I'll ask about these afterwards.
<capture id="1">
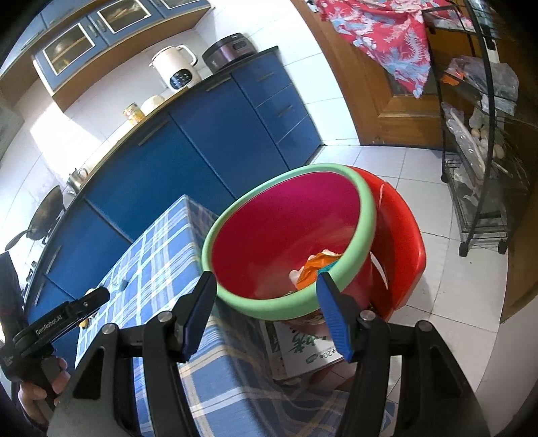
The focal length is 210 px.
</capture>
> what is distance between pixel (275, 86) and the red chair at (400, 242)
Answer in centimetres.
111.7
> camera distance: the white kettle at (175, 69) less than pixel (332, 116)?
yes
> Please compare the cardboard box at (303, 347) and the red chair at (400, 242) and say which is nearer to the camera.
red chair
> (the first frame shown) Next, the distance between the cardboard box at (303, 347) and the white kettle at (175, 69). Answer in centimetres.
118.5
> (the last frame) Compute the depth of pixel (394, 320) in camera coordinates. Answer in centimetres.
51.2
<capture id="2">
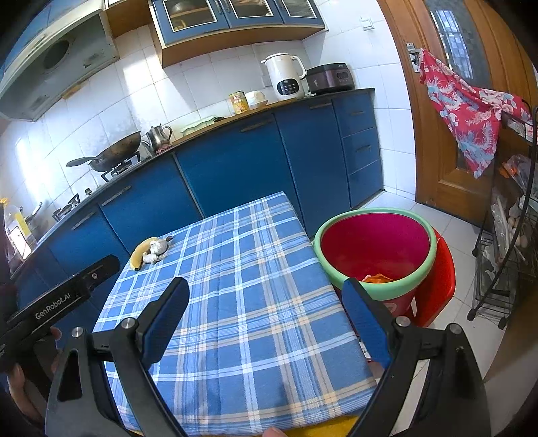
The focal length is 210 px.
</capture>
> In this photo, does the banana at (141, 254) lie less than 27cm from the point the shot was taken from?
no
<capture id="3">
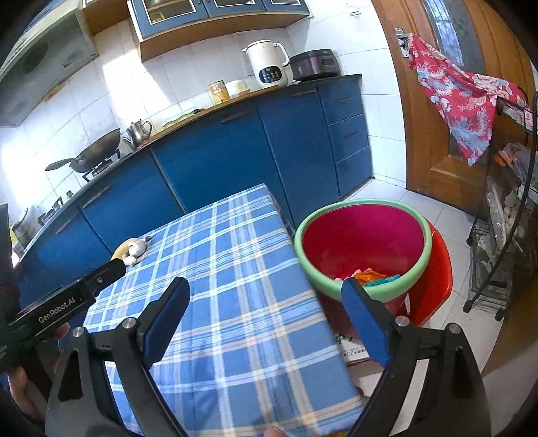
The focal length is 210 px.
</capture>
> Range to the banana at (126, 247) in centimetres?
51.1
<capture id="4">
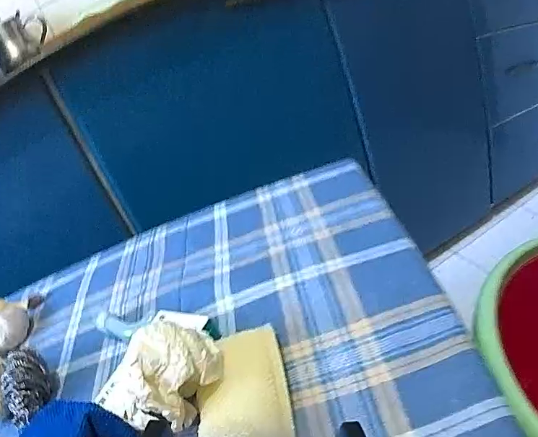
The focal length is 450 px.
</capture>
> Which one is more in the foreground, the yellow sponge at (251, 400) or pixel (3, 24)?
yellow sponge at (251, 400)
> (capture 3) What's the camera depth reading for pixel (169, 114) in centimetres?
102.5
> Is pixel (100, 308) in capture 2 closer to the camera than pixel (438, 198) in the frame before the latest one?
yes
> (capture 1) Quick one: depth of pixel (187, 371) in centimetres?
16.1
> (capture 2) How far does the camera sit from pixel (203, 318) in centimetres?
30.6
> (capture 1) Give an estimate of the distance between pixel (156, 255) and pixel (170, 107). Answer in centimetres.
65.5
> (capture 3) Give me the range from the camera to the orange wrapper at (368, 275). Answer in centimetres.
44.0
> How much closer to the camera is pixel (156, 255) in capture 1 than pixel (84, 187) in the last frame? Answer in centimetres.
30.5
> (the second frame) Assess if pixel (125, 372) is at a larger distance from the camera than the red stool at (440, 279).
no
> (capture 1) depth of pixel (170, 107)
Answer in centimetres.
68.1
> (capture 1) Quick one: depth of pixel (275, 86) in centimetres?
100.0
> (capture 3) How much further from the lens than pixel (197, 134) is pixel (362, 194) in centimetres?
58.0
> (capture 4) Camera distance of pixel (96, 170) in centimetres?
66.1
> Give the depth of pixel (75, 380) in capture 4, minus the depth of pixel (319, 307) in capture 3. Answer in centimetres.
7.6
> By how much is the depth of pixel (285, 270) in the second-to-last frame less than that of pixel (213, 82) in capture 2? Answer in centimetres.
77.8
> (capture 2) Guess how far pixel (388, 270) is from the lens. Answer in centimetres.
47.9
